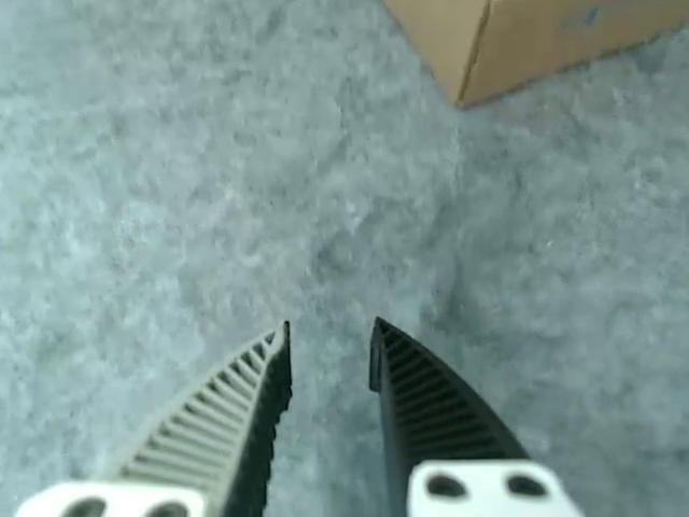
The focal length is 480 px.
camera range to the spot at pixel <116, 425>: 16.2cm.
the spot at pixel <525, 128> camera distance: 19.6cm.
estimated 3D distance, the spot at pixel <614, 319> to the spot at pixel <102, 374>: 17.6cm.
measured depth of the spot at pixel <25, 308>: 18.0cm.
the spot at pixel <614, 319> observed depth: 16.6cm.
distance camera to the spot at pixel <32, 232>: 19.1cm.
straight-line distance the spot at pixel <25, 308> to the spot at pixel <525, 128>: 20.4cm.
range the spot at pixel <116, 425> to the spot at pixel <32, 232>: 8.6cm.
